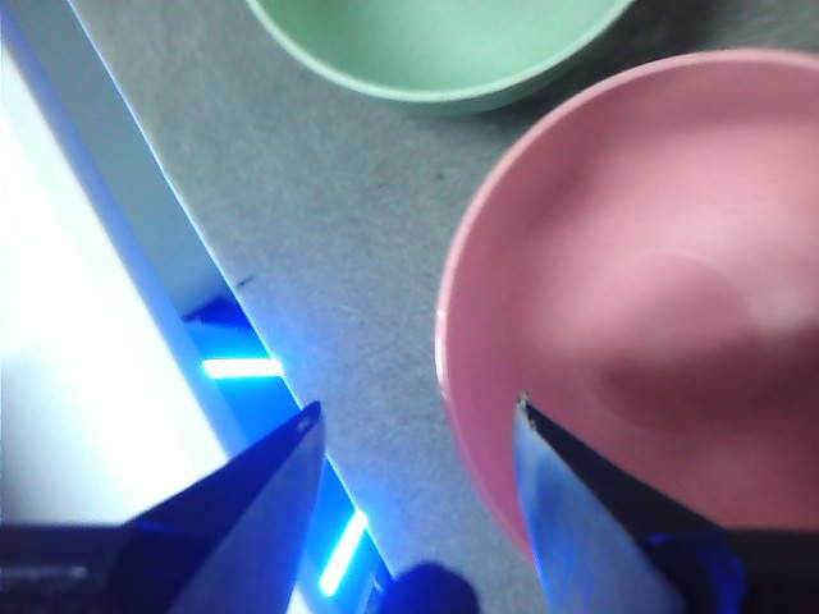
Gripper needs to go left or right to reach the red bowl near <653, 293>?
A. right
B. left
A. right

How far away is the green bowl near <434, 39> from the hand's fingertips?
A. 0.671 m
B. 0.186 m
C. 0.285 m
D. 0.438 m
B. 0.186 m

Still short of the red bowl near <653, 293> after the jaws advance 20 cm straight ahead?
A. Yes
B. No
B. No

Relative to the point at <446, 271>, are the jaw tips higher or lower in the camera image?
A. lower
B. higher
A. lower

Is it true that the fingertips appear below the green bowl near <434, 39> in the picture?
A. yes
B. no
A. yes

